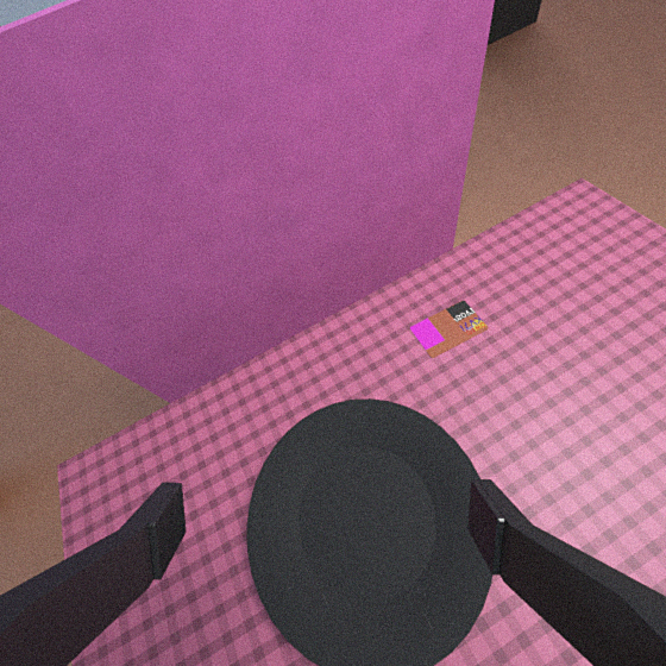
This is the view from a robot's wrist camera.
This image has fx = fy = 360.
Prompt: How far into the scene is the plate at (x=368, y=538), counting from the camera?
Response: The depth is 36.6 centimetres.

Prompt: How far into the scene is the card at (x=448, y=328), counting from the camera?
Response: The depth is 47.2 centimetres.

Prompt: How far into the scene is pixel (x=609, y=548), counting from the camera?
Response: The depth is 33.2 centimetres.

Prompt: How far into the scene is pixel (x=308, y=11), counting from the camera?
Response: The depth is 45.7 centimetres.

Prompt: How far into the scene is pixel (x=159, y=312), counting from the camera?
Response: The depth is 70.2 centimetres.

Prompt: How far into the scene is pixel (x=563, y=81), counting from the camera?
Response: The depth is 211.3 centimetres.

